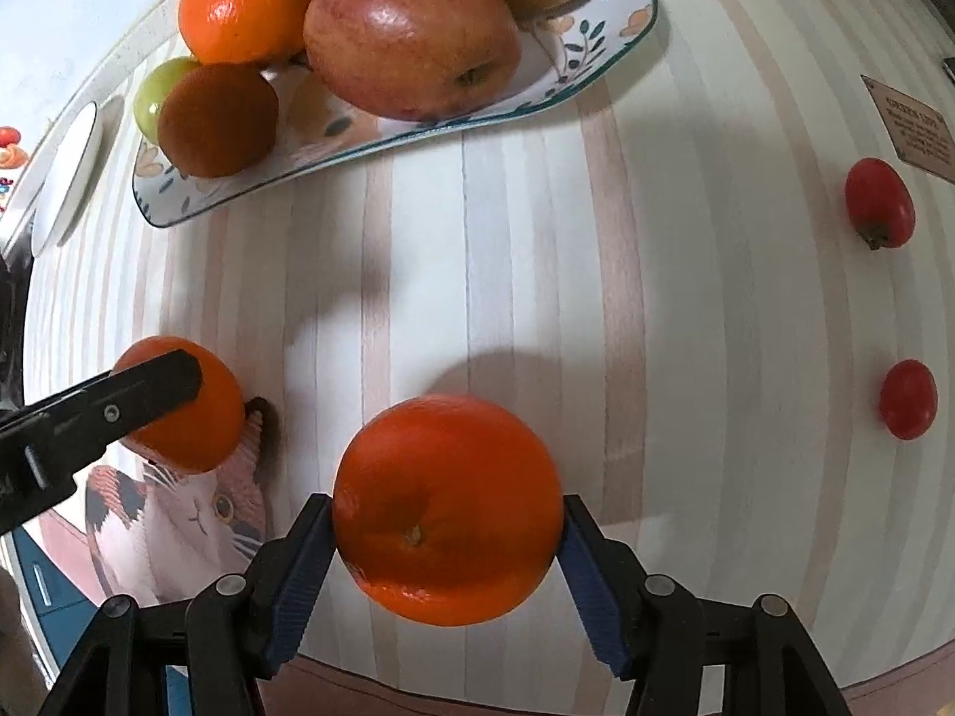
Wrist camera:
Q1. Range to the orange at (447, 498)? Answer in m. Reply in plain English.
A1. Along the camera's viewing axis, the orange at (447, 498) is 0.089 m out.

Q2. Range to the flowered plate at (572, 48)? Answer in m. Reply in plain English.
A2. Along the camera's viewing axis, the flowered plate at (572, 48) is 0.109 m out.

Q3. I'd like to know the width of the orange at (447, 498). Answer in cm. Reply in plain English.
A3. A gripper closing on the orange at (447, 498) needs an opening of about 5.6 cm.

